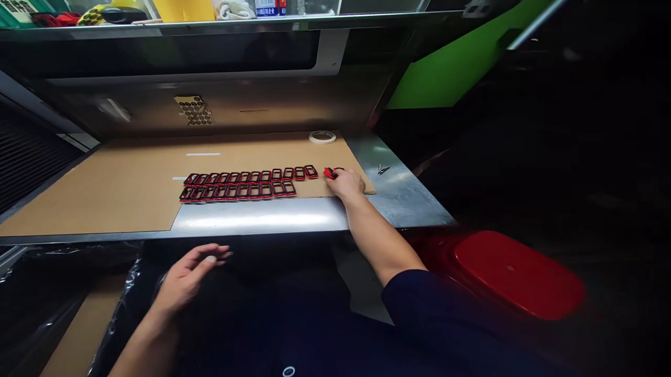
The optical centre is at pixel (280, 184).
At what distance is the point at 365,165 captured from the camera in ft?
1.834

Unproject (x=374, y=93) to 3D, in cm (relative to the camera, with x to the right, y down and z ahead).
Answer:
(32.0, -41.4, 56.5)

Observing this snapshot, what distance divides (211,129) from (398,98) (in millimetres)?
694

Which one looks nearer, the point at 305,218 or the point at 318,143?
the point at 305,218

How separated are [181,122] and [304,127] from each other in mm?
493

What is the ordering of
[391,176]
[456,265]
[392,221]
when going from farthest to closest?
[456,265], [391,176], [392,221]

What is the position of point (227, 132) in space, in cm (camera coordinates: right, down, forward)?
(-21.8, -29.0, 68.4)

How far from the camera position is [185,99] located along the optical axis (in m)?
0.566

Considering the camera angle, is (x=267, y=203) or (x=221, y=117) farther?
(x=221, y=117)

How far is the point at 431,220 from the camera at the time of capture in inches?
16.24

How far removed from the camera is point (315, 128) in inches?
27.20

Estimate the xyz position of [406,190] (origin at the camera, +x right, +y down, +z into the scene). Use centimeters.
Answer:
(36.6, 2.0, 48.1)

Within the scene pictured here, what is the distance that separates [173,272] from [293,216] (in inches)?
10.77

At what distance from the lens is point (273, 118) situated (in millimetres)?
655

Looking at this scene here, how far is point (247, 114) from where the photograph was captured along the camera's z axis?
64.0 centimetres

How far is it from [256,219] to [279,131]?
499 mm

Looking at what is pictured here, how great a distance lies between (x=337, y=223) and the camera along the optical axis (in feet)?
1.373

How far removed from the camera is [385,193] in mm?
478

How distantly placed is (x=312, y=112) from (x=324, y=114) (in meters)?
0.050

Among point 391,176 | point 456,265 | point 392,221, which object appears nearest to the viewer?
point 392,221

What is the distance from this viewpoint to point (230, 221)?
0.423 m

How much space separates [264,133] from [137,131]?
493mm

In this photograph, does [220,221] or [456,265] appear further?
[456,265]
